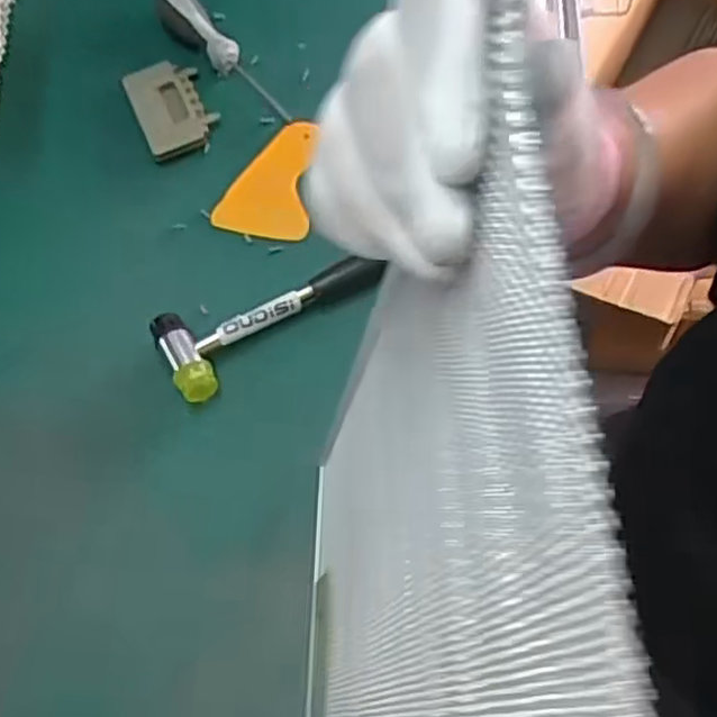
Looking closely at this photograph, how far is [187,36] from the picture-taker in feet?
2.142

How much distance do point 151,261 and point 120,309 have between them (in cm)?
4.4

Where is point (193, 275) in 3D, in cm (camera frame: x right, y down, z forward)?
(-11.6, -5.2, 56.5)

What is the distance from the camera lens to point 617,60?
4.255 ft

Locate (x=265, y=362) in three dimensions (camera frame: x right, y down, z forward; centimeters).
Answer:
(-6.2, 0.8, 52.3)

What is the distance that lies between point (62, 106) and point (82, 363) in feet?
0.745

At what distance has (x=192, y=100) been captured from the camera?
0.630 meters

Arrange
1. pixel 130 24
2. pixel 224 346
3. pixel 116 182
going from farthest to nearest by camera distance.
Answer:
pixel 130 24, pixel 116 182, pixel 224 346

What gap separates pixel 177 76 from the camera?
642mm

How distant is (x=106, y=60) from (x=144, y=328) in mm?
251

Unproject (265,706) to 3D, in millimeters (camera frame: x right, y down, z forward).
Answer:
(-55, 207, 417)

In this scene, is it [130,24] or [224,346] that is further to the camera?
[130,24]

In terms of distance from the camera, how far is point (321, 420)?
1.669 ft

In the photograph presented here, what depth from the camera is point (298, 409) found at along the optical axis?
51.2 centimetres

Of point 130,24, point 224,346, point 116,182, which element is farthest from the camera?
point 130,24

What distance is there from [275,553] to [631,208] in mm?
284

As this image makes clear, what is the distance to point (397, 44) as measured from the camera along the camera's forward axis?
0.690ft

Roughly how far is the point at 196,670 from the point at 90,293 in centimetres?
28.1

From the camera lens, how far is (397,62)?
0.209m

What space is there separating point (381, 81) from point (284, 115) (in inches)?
17.22

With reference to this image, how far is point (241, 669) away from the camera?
428 mm
